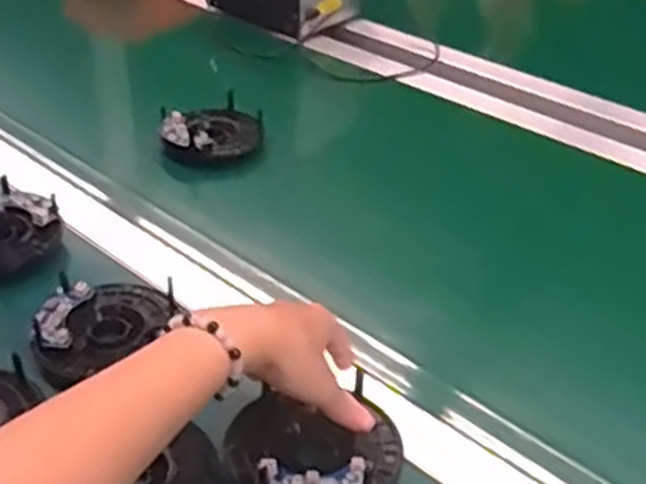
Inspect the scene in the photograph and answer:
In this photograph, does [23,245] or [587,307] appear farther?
[587,307]

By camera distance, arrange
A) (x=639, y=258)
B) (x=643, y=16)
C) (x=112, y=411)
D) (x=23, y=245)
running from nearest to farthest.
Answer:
(x=112, y=411), (x=23, y=245), (x=639, y=258), (x=643, y=16)

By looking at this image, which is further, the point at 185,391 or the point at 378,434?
the point at 378,434

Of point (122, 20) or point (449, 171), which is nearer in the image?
point (449, 171)

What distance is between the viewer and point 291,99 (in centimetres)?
111.1

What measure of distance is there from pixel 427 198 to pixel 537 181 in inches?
5.35

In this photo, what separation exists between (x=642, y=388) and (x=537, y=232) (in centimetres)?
23.2

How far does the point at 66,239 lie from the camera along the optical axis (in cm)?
69.4

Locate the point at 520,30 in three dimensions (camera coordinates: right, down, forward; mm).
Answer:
(470, -502, 2058)

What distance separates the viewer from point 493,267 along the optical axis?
1087 millimetres

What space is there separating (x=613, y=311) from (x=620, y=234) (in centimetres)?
9.7

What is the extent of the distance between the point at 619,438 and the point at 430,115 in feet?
1.53

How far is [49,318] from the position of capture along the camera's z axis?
571mm

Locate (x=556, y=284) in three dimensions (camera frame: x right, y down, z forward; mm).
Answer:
(294, 54, 1076)

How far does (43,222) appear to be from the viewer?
680 mm

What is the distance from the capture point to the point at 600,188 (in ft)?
3.42

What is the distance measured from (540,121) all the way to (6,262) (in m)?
0.66

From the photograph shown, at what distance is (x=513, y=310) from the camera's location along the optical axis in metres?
1.09

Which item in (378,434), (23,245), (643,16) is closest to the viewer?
(378,434)

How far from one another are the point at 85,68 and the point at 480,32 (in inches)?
31.28

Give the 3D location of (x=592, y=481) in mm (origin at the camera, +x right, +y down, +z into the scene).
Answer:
(157, 140, 493)

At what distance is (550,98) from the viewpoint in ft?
3.41

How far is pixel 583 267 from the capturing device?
106.6cm
